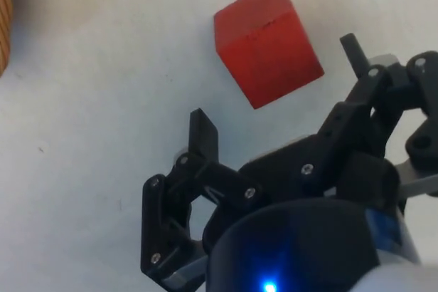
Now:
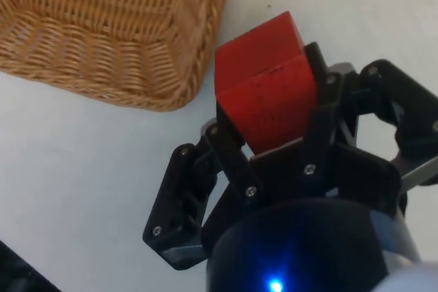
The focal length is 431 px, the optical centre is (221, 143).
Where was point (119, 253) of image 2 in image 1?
[0, 275]
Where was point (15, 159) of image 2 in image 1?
out of view
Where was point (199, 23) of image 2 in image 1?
out of view
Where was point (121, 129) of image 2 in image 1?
out of view
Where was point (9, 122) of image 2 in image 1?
out of view
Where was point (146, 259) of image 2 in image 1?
[35, 278]
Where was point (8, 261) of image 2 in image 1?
out of view
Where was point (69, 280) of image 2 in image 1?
out of view
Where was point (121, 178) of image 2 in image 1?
out of view
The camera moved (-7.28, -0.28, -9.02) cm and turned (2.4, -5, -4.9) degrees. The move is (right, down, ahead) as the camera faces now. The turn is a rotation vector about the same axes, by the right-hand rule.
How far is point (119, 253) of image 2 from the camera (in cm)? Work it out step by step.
Match in image 1: (0, 275)
Lens distortion: small
With the camera's turn undone = (0, 275) rotated by (-2.4, 5, 4.9) degrees = (32, 272)
Shift in x = 32 - 119 = -87 px
Pixels from centre = 32 - 221 = -189 px
Depth = (focal length * move right - pixels from centre * move ahead) / shift = (431 * (-7.28) - (-189) * (-9.02)) / (-87) = (-3137.68 - 1704.78) / (-87) = -4842.46 / (-87) = 55.7 cm
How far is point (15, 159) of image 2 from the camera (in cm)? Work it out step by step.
Match in image 1: out of view, so can't triangulate
Depth: about 47.5 cm
